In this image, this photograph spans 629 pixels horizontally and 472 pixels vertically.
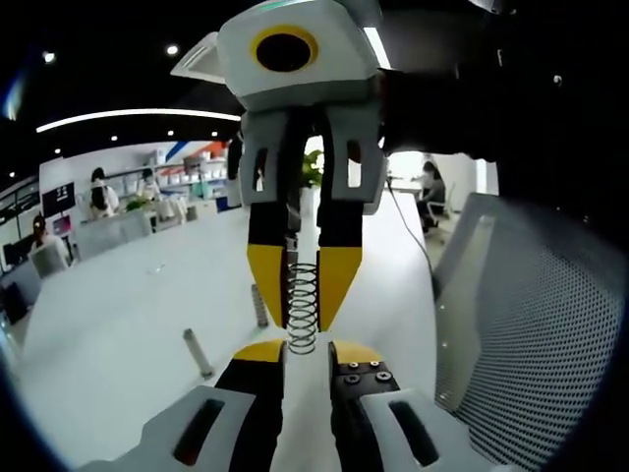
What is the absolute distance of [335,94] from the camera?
9.5 cm

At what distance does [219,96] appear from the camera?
2764mm

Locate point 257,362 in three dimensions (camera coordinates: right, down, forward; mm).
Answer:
(-24, 52, 77)

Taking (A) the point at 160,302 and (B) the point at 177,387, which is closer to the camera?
(B) the point at 177,387

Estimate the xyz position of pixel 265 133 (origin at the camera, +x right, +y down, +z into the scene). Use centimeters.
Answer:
(-2.8, -6.5, 10.9)

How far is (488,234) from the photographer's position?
20.8cm

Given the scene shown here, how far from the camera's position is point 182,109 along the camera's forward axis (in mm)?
2549

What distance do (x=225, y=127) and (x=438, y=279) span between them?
5496 millimetres

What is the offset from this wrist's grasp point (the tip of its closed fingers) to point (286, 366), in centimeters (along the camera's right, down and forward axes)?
(-2.9, 6.5, 6.5)

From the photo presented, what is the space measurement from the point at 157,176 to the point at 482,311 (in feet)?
16.252

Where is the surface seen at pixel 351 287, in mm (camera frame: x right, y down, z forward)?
(62, 72, 322)

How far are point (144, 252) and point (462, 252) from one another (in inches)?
34.97

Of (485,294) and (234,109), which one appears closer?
(485,294)

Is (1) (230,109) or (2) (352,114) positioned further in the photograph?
(1) (230,109)

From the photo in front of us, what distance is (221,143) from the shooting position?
4.557 metres

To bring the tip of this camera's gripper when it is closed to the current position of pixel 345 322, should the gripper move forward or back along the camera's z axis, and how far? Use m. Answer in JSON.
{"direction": "forward", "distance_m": 0.128}

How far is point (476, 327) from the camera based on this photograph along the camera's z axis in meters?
0.162

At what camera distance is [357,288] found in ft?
1.046

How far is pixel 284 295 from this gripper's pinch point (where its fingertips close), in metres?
0.037

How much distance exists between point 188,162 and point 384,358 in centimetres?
495.1

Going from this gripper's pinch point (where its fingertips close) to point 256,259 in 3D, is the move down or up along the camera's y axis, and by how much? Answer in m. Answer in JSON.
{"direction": "up", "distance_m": 0.050}

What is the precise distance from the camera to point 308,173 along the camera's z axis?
85.7cm

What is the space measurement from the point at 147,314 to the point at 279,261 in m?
0.309

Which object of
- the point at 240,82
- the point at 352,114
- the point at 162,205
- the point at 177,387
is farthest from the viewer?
the point at 162,205

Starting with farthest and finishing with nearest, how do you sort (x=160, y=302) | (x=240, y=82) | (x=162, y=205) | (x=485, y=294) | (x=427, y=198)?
(x=427, y=198)
(x=162, y=205)
(x=160, y=302)
(x=485, y=294)
(x=240, y=82)

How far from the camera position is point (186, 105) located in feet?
8.455

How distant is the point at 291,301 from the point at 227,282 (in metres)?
0.288
